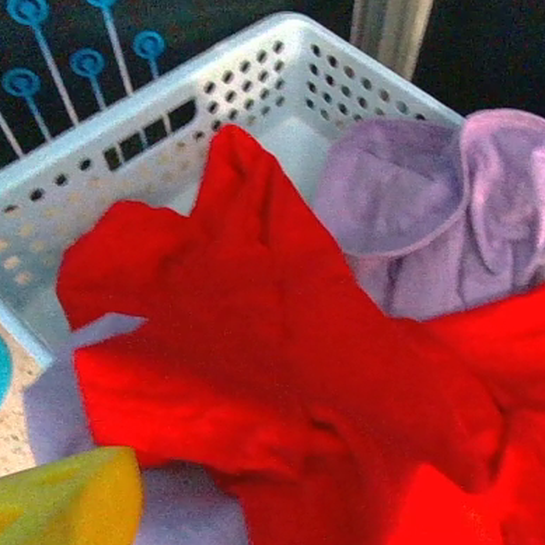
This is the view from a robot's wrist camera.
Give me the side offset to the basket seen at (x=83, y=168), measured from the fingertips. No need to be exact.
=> Left by 0.15 metres
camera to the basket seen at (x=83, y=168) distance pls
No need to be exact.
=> 0.30 metres
